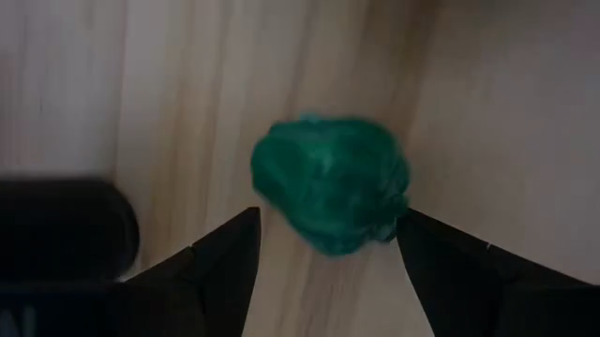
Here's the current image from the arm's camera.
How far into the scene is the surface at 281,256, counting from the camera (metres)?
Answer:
Approx. 0.14 metres.
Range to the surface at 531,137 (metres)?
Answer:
Approx. 0.11 metres.
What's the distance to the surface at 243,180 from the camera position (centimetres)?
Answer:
Approx. 14 centimetres.
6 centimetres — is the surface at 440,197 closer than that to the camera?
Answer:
No.
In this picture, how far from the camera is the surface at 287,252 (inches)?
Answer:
Approx. 6 inches.
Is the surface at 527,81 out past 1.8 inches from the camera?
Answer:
Yes.
